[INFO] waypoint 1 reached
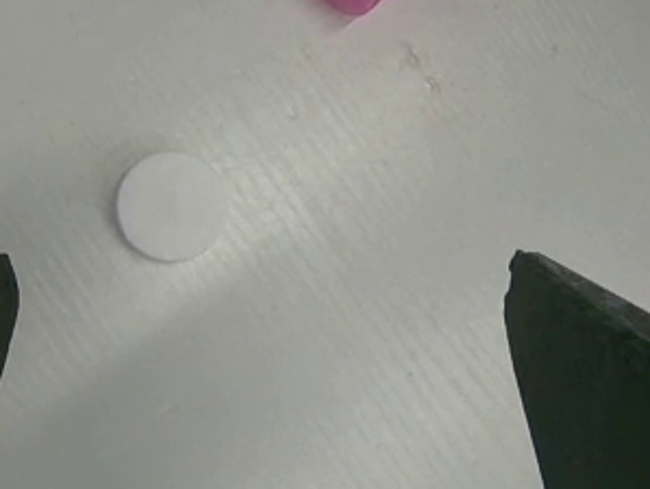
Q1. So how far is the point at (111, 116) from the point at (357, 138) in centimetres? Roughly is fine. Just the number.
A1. 9

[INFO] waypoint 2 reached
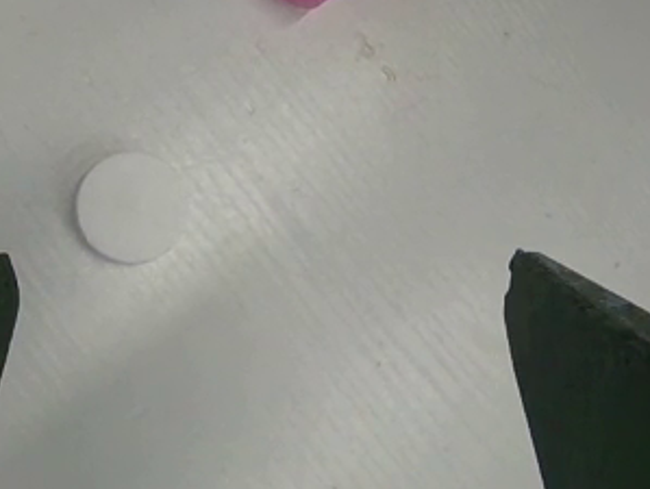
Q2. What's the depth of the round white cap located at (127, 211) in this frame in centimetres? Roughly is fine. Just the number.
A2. 30

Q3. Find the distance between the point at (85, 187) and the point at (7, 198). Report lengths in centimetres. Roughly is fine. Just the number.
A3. 3

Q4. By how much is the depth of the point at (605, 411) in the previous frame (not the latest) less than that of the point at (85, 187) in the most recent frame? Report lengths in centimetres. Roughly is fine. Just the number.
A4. 18

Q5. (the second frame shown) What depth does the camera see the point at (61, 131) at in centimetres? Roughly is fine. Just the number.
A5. 29

